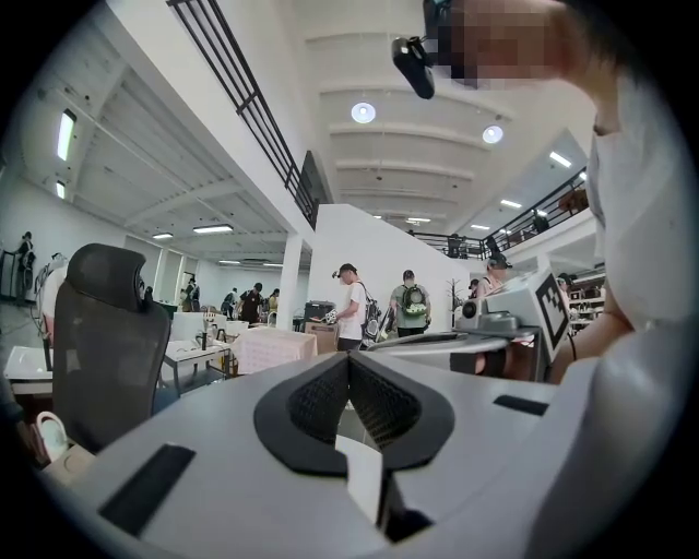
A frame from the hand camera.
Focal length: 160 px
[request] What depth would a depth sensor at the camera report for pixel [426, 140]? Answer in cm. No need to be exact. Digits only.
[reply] 397
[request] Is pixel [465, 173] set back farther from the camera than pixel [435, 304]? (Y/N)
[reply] Y
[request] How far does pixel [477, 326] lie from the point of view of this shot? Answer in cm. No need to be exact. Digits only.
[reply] 11
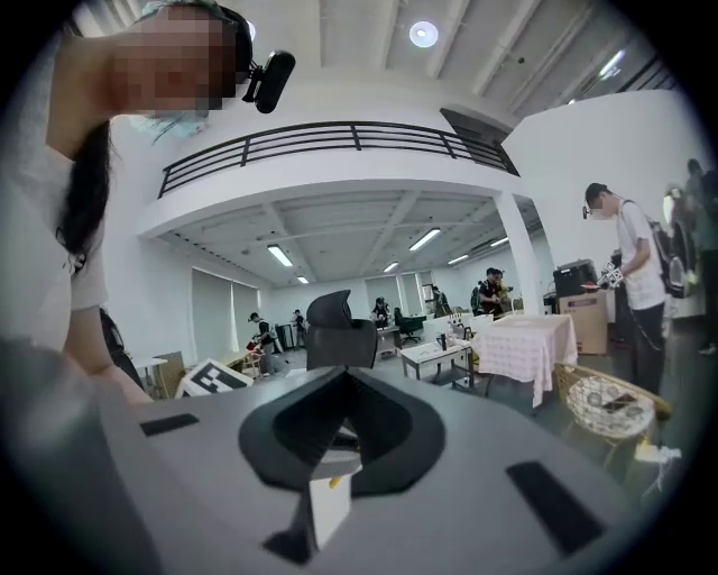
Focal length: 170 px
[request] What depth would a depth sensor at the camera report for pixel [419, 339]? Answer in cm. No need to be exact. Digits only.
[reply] 426
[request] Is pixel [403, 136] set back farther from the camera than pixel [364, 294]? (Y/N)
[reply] N
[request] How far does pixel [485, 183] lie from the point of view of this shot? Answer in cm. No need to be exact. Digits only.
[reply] 180
